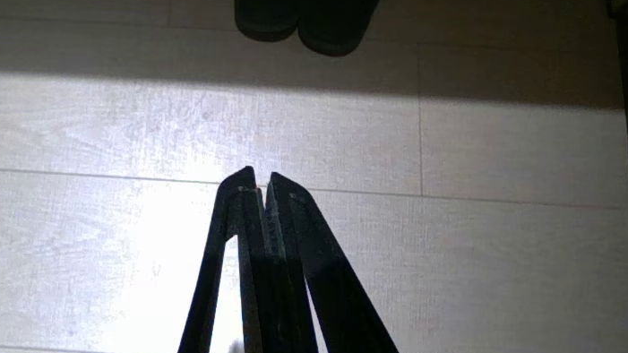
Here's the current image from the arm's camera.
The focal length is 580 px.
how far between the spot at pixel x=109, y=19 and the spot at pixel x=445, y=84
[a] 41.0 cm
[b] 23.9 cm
a
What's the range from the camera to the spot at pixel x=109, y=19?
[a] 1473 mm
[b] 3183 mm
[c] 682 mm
c
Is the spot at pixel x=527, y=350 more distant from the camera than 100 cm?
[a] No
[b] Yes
a
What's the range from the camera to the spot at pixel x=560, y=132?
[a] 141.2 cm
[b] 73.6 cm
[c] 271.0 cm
b
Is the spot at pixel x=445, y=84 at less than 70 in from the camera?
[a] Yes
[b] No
a
